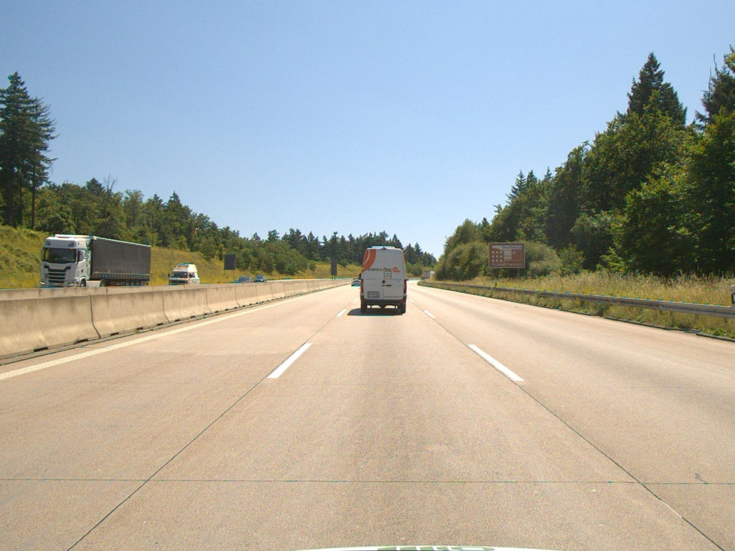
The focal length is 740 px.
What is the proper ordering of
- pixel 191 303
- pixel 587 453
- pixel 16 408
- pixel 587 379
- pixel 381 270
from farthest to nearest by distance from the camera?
pixel 381 270 > pixel 191 303 > pixel 587 379 > pixel 16 408 > pixel 587 453

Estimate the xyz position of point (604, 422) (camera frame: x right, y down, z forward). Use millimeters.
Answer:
(2483, 1471, 7686)

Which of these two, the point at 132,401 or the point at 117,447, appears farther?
the point at 132,401

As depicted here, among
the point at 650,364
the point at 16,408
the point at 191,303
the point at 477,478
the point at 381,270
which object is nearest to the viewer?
the point at 477,478

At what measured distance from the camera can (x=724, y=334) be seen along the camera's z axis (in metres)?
19.2

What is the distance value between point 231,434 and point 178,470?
131 cm

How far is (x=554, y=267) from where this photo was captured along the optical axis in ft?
234

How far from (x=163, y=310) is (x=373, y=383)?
48.1ft

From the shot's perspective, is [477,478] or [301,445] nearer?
[477,478]

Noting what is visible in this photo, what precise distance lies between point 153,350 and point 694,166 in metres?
55.8

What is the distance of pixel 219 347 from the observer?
15.6 meters

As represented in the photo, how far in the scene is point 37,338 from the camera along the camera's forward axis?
14.7 meters

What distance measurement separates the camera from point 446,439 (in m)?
6.92

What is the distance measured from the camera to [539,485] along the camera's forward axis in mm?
5360

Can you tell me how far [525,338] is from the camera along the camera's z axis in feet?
59.8

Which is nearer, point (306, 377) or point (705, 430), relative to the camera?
point (705, 430)

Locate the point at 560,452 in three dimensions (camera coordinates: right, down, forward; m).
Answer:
(1.67, 1.46, 6.37)

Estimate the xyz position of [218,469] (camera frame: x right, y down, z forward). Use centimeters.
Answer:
(-115, 143, 579)

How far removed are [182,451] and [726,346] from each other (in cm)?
1365

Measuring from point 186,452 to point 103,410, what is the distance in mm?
2271

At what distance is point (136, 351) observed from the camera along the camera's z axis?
1469 centimetres

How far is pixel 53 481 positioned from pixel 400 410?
399cm

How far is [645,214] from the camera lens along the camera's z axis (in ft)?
173
